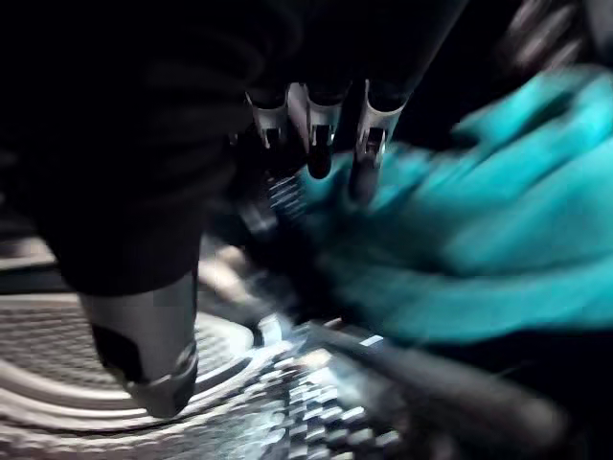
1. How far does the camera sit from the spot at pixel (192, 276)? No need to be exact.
about 3 in
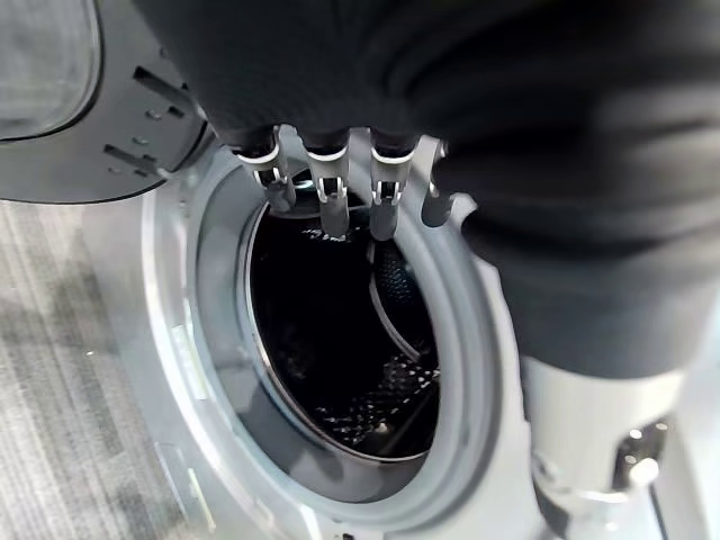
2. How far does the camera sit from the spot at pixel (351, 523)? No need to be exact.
about 12 in
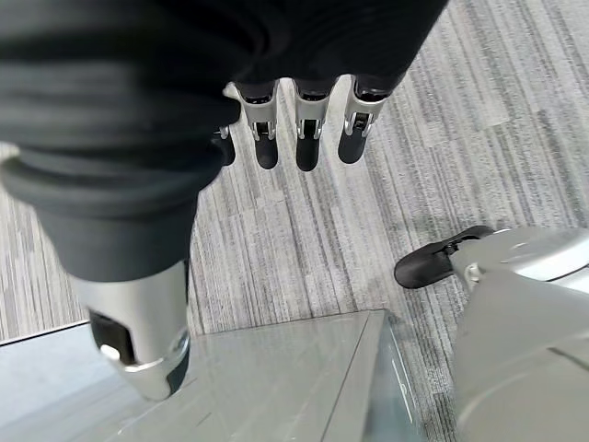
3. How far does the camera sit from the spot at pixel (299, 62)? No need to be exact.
about 3 in
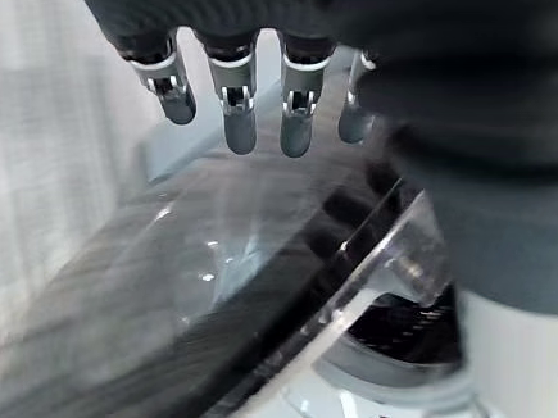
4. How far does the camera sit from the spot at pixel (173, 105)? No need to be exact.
about 7 in
